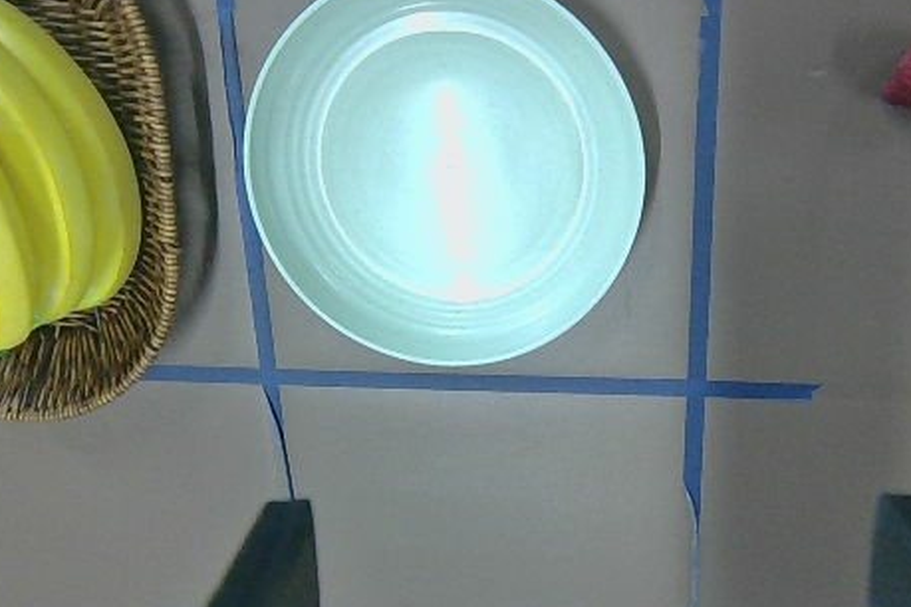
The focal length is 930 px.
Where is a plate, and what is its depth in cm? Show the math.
Location: (445, 167)
Endpoints: (245, 162), (644, 162)
Size in pixels = 644 - 245 = 399 px
Physical size ≈ 19.7 cm
Distance = focal length · physical size / size in pixels = 930 · 19.7 / 399 = 45.9 cm
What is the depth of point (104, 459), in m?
0.56
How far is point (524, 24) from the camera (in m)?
0.43
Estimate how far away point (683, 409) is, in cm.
50.1
